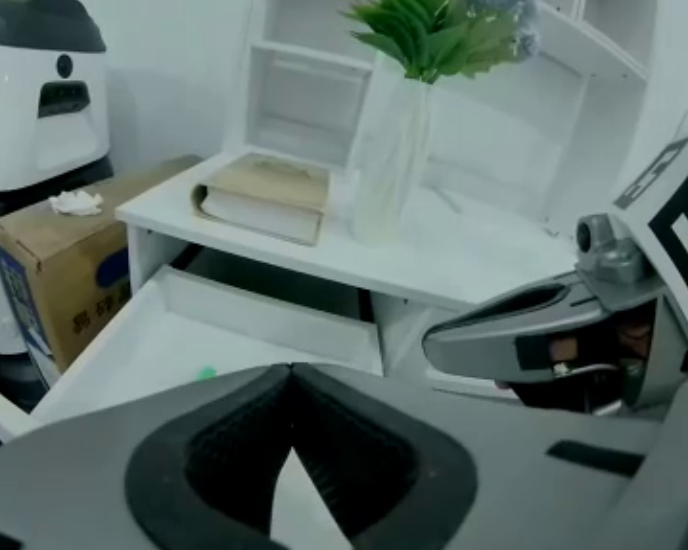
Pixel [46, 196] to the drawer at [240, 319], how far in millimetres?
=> 529
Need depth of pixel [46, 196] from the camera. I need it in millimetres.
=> 407
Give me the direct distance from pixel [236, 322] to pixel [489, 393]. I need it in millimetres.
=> 411
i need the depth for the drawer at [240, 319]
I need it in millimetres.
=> 425
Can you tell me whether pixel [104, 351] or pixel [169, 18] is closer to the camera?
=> pixel [104, 351]
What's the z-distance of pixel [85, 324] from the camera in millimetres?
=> 381
